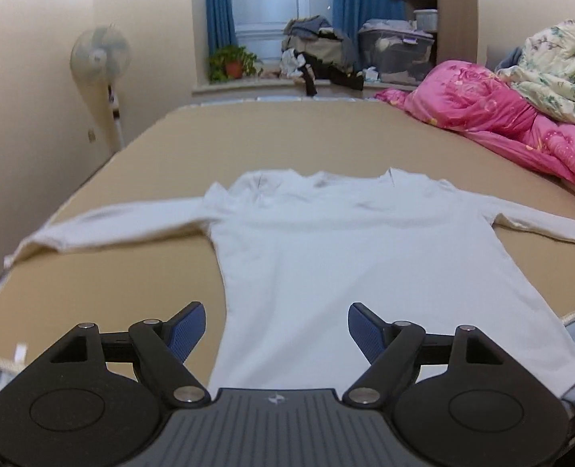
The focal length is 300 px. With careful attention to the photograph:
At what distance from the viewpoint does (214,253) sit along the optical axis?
440mm

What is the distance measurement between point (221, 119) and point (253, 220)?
0.907 metres

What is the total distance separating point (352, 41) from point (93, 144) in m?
2.454

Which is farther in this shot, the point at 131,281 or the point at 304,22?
the point at 304,22

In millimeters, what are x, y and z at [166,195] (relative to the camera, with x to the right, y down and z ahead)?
(-259, -81, 611)

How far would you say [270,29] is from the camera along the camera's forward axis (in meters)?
2.470

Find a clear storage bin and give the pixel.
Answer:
(398,52)

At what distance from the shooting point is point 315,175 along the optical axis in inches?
25.12

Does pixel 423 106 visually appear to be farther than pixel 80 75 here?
No

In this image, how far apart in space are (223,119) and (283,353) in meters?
1.132

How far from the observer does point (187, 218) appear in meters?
0.497

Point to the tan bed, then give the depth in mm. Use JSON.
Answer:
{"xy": [327, 144], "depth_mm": 887}

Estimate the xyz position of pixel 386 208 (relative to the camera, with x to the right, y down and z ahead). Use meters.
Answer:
(0.177, -0.044, 0.520)

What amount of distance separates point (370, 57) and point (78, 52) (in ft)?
7.794

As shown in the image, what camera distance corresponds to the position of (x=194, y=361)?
28.7 cm

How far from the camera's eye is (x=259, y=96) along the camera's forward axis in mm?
2151

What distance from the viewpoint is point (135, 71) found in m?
1.875

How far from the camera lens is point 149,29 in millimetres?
1739
